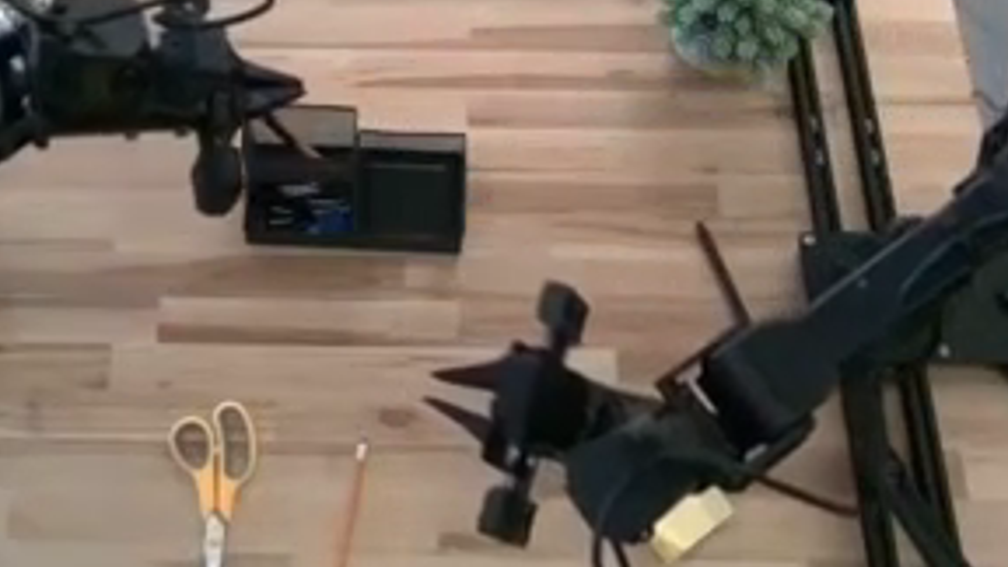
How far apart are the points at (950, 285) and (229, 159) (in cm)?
48.5
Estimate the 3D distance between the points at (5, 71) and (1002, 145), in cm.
66.4
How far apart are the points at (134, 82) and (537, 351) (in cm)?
35.5
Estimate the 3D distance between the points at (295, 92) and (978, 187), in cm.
49.4
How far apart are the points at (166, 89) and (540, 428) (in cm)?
36.2
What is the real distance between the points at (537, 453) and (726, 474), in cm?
11.3
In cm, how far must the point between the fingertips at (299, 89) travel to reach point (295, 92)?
1.2
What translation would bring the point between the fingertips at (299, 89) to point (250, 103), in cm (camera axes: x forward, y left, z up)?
-4.2, 3.7, -1.3
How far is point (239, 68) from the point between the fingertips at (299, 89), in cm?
6.0
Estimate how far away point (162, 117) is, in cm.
85.5
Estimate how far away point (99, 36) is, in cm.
76.1
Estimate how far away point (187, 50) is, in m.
0.817
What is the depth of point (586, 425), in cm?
73.9
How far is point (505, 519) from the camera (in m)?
0.736
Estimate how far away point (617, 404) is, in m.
0.740
